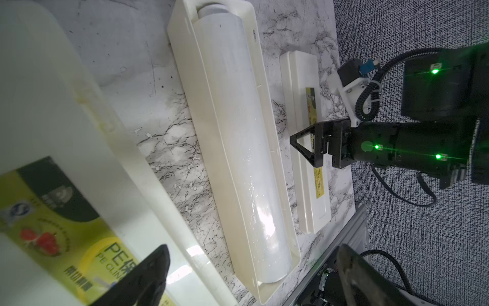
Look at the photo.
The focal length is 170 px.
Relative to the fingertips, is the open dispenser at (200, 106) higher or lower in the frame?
Higher.
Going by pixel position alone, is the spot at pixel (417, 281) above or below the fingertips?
Below.
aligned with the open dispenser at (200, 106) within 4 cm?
No.
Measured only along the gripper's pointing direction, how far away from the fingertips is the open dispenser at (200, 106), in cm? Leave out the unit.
13.0
